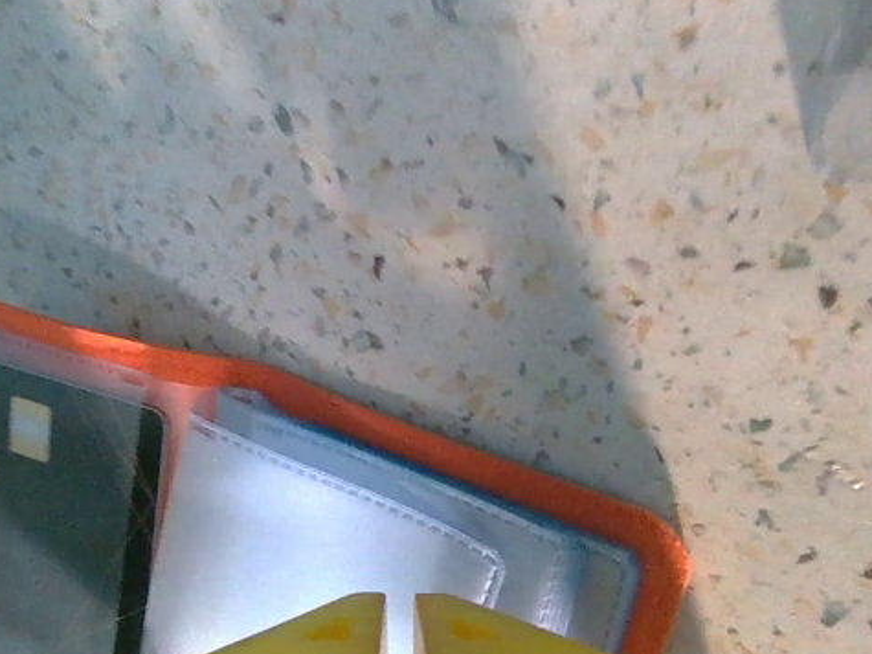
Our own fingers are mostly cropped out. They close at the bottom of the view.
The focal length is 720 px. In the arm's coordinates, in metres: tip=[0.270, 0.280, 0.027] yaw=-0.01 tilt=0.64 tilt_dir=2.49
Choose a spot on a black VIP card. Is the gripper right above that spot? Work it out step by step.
Black VIP card: pixel (30, 541)
Going straight down, the gripper lands at: (464, 582)
Error right in the image ≈ -0.079 m
Error up in the image ≈ -0.001 m
Image right, in the arm's axes = (cos(yaw), sin(yaw)) = (cos(-0.01), sin(-0.01)) = (1.000, -0.010)
Image up, in the arm's axes = (-sin(yaw), cos(yaw)) = (0.010, 1.000)
Move = error right * image right + error up * image up = -0.079 * (1.000, -0.010) + (-0.001) * (0.010, 1.000) = (-0.079, 0.000) m
New position = tip + move = (0.270, 0.280) + (-0.079, 0.000) = (0.191, 0.280) m
Distance to move = sqrt((-0.079)^2 + 0.000^2) = 0.079 m
Lined up (within 0.02 m)? 0.079 >= 0.02, so no
